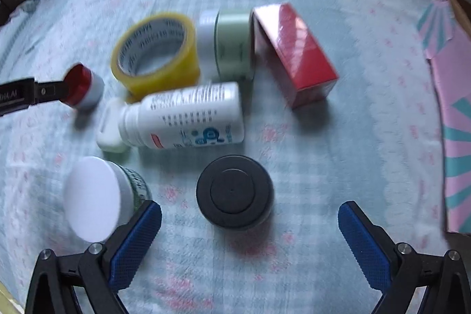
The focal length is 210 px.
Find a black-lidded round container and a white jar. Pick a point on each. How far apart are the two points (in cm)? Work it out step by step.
Black-lidded round container: pixel (233, 187), depth ~ 13.2 cm
White jar: pixel (199, 116), depth ~ 14.6 cm
Gap in the image plane ~ 5.4 cm
Depth gap = 14.6 - 13.2 = 1.4 cm
Straight-line distance = sqrt(gap in the image plane**2 + depth gap**2) = sqrt(5.4**2 + 1.4**2) = 5.6 cm
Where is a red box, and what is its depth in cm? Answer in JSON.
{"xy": [305, 77], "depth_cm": 15.6}
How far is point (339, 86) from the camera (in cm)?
19.2
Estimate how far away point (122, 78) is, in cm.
16.5
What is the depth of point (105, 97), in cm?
20.3
